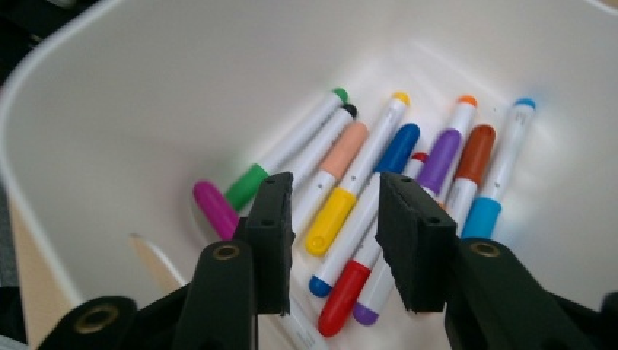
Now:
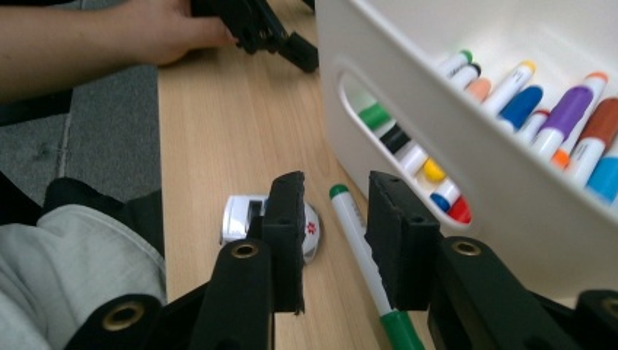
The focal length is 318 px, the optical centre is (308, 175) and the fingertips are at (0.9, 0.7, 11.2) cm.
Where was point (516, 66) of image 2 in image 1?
[389, 100]
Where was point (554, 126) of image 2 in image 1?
[429, 177]
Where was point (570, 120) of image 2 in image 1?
[439, 167]
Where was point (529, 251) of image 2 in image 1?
out of view
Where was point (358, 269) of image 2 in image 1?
out of view
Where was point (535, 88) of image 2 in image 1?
[411, 125]
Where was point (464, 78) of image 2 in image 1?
[337, 124]
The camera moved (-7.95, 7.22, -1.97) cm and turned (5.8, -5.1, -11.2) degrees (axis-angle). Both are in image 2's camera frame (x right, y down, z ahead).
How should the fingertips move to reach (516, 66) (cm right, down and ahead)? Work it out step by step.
In image 1: (389, 100)
Lens distortion: small
With the camera's turn undone = (389, 100) rotated by (-5.8, 5.1, 11.2) degrees = (428, 151)
Disparity in x = 428 − 516 = -88 px
Pixels from centre = 428 − 308 = 120 px
Depth = (focal length × move right − pixels from centre × move ahead) / disparity = (318 × (-7.95) − 120 × (-1.97)) / (-88) = (-2528.1 − (-236.4)) / (-88) = -2291.7 / (-88) = 26.0 cm
Right of the camera ≈ 17.2 cm
Down from the camera ≈ -9.0 cm
From the fingertips = (right, down, depth) − fingertips = (17.2, -9.0, 26.0) − (0.9, 0.7, 11.2) = (16.3, -9.7, 14.8) cm
Would the fingertips close on that exact spot? no
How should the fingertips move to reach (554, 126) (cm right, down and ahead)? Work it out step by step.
In image 1: (429, 177)
Lens distortion: small
With the camera's turn undone = (429, 177) rotated by (-5.8, 5.1, 11.2) degrees = (458, 237)
Disparity in y = 237 − 126 = 111 px
Pixels from centre = 237 − 175 = 62 px
Depth = (focal length × move down − pixels from centre × move ahead) / disparity = (318 × 7.22 − 62 × (-1.97)) / 111 = (2295.96 − (-122.14)) / 111 = 2418.1 / 111 = 21.8 cm
Right of the camera ≈ 17.1 cm
Down from the camera ≈ -3.4 cm
From the fingertips = (right, down, depth) − fingertips = (17.1, -3.4, 21.8) − (0.9, 0.7, 11.2) = (16.2, -4.1, 10.6) cm
Would the fingertips close on that exact spot? no
